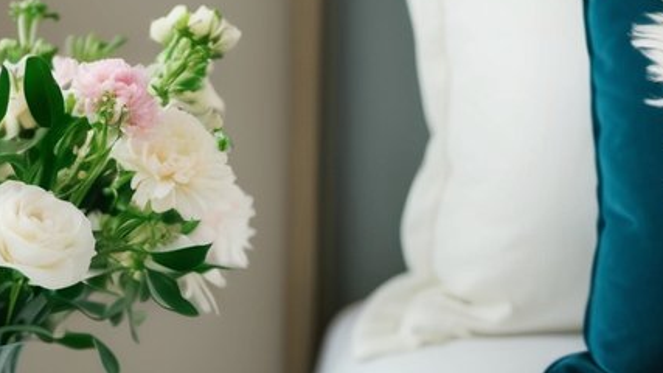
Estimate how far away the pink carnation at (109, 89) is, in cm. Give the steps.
Endpoints: (75, 101), (158, 101)
Physical span ≈ 6.1 cm
Apparent span = 158 - 75 = 83 px
Focal length ≈ 1900 px
Depth = focal length * physical span / apparent span = 1900 * 6.1 / 83 = 139.6 cm
